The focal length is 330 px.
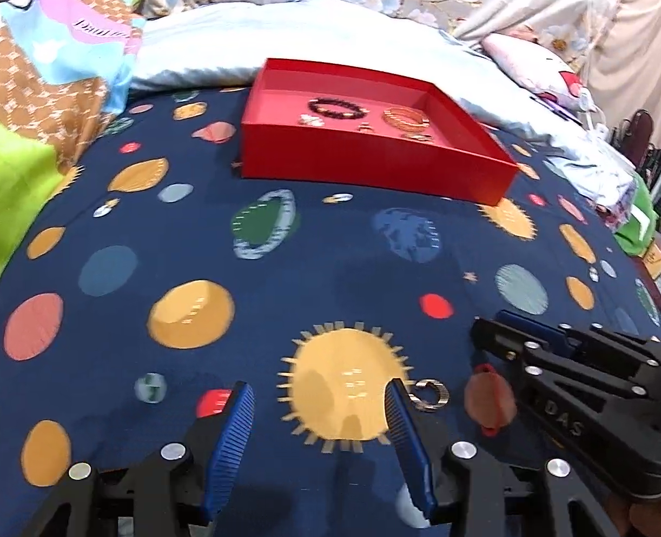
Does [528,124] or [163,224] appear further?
[528,124]

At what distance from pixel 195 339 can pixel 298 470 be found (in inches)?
3.24

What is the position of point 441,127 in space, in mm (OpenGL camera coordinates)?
(146, 188, -397)

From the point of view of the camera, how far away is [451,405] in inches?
6.17

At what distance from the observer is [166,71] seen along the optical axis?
35.4 centimetres

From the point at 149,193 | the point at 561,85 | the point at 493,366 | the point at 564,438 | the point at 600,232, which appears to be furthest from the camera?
the point at 561,85

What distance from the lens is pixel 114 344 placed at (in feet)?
0.47

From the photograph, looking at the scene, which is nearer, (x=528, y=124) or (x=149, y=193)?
(x=149, y=193)

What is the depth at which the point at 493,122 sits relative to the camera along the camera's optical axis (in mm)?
492

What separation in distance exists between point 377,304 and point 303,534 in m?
0.13

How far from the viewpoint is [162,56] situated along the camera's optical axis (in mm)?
385

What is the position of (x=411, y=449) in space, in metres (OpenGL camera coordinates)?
(0.023, -0.048, -0.079)

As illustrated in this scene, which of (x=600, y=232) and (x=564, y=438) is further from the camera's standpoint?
(x=600, y=232)

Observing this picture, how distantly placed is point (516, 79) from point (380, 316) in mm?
1128

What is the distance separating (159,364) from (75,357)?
5.2cm

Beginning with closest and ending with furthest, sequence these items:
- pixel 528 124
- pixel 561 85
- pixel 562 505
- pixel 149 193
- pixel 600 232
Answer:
pixel 562 505, pixel 149 193, pixel 600 232, pixel 528 124, pixel 561 85

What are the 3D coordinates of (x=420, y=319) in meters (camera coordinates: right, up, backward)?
(0.054, -0.030, -0.191)

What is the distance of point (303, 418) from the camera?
141 mm

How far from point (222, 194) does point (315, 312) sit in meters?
0.12

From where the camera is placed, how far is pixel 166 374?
14.1cm

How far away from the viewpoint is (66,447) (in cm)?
10.2

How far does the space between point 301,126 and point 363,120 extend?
0.18 meters

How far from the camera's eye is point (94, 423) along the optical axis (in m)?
0.11
